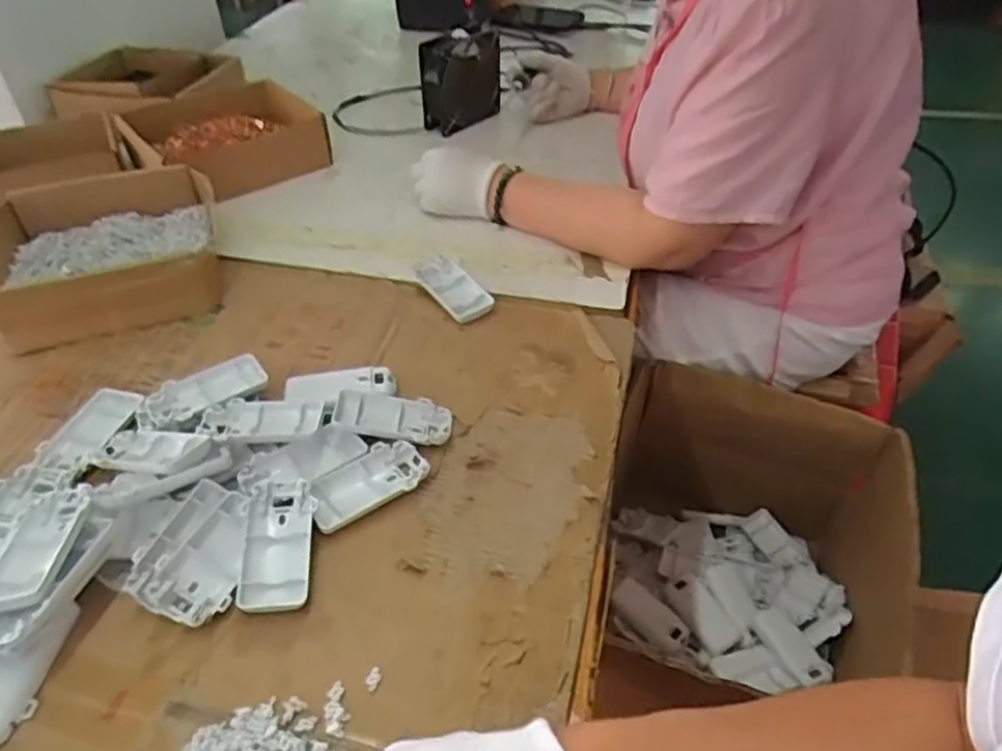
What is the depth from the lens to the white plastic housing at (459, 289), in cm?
76.1
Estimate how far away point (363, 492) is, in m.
0.565
